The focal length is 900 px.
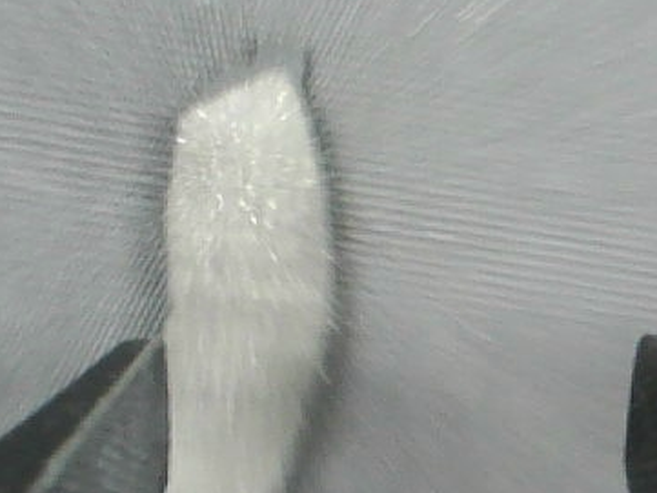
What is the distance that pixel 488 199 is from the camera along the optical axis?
0.208 m

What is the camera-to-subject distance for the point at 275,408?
0.707ft

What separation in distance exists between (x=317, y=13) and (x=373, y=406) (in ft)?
0.305

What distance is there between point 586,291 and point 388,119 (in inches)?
2.45

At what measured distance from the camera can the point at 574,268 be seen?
0.686ft

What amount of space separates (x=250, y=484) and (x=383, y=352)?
0.044m

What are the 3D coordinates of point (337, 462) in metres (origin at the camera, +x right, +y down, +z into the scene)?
(0.002, 0.051, 0.217)

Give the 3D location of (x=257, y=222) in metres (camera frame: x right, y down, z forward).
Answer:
(-0.016, -0.006, 0.210)

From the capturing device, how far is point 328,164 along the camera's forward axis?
0.683 ft

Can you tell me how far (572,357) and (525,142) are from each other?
5.2cm

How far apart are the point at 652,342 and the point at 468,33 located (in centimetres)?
10.9

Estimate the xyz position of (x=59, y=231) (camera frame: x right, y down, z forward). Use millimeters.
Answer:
(-62, -4, 213)

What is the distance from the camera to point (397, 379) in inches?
8.42

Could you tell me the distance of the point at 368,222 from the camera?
0.687 feet

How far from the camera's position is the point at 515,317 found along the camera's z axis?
21.1 cm

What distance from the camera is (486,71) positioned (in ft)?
0.670

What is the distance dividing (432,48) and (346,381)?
0.081 meters

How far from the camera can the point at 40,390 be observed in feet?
0.716
